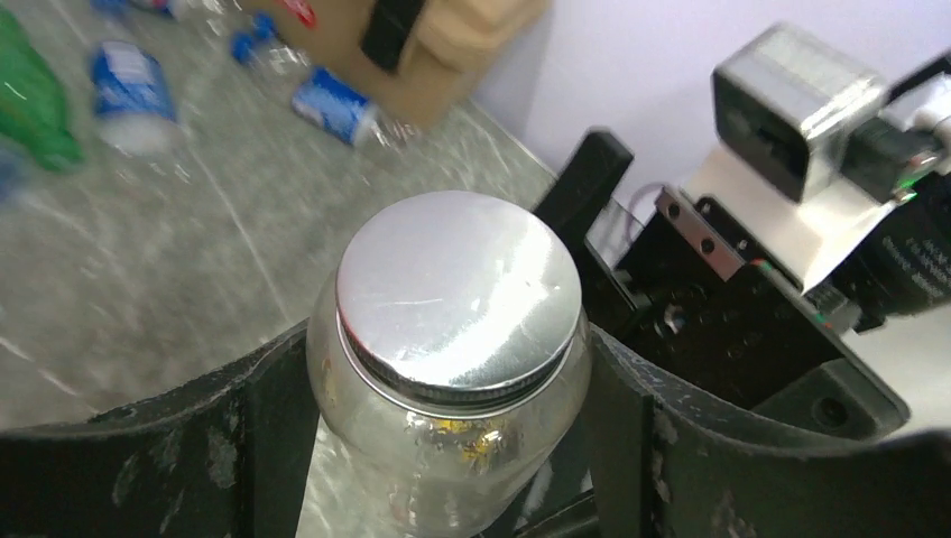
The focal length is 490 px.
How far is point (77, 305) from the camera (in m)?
0.368
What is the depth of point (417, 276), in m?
0.103
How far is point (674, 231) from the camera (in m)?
0.196
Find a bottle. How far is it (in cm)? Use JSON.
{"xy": [134, 109], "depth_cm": 41.2}
